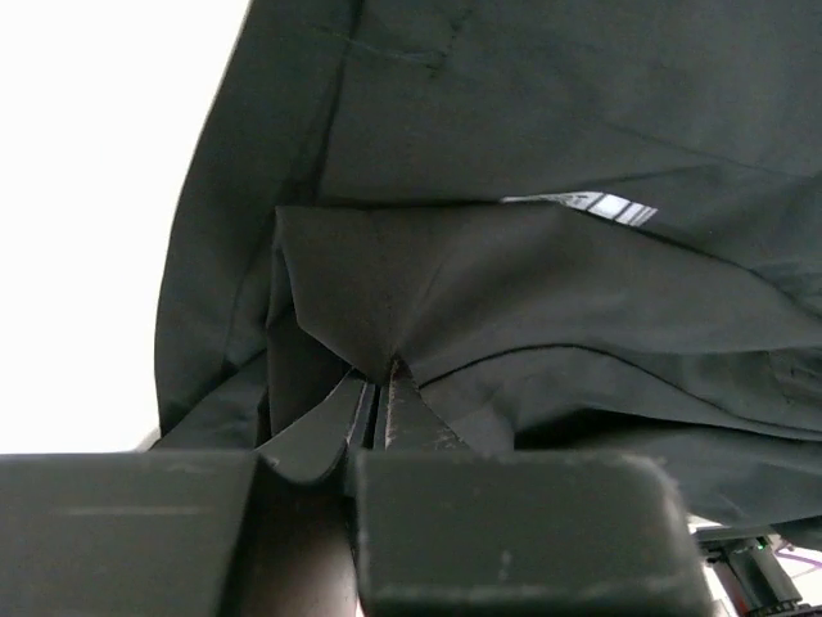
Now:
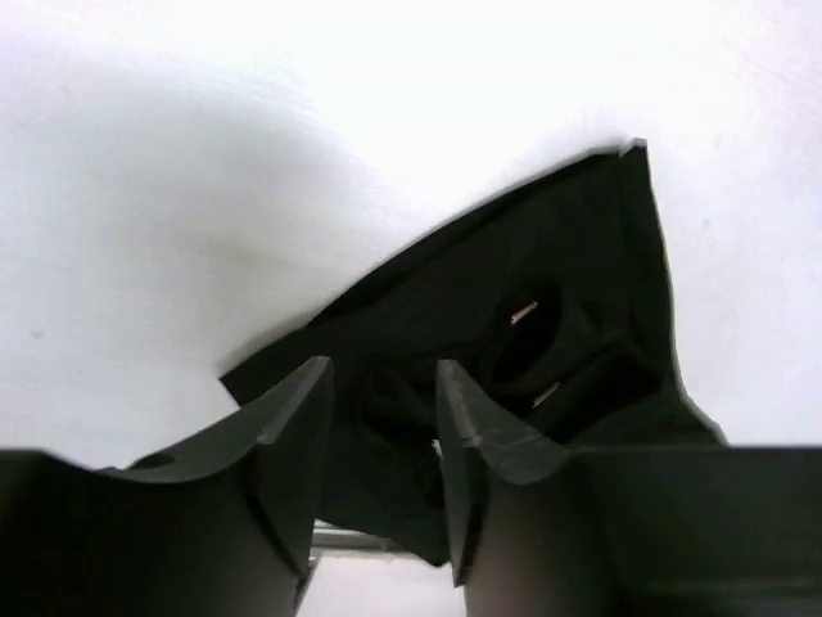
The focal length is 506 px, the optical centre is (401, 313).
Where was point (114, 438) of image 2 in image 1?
out of view
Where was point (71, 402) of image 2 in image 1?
out of view
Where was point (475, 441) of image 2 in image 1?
on the gripper
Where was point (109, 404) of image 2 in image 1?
out of view
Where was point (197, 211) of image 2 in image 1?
out of view
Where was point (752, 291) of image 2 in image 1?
out of view
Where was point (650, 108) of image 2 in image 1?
out of view
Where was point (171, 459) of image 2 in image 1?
on the gripper
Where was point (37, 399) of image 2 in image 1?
out of view
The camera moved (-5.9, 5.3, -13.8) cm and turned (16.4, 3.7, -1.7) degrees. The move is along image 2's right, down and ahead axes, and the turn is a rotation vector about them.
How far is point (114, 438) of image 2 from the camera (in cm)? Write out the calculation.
In image 1: out of view, so can't triangulate
Depth ~ 31.1 cm
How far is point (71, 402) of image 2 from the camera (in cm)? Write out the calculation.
In image 1: out of view, so can't triangulate
Depth ~ 29.2 cm
